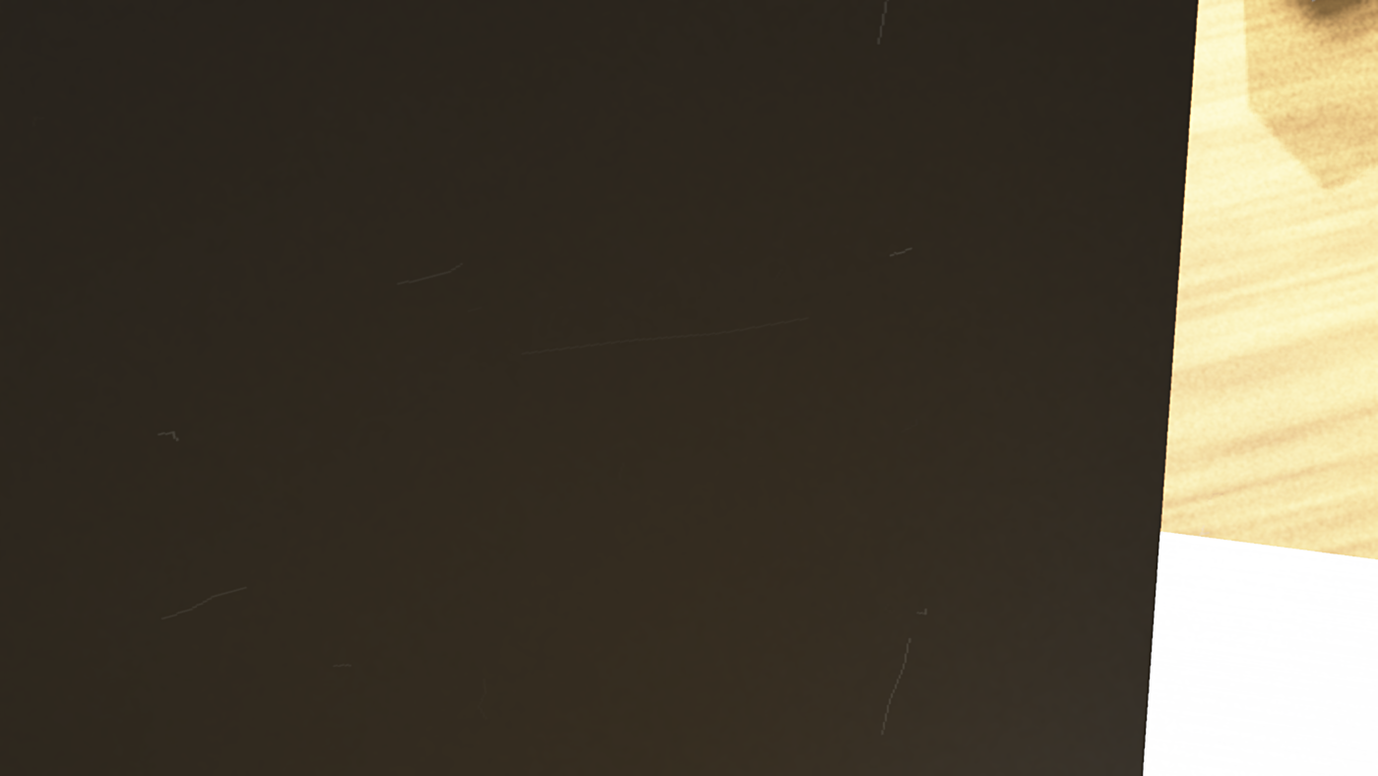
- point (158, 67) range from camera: 56cm
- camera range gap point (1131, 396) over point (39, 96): 11cm
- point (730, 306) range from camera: 63cm
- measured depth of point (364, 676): 67cm
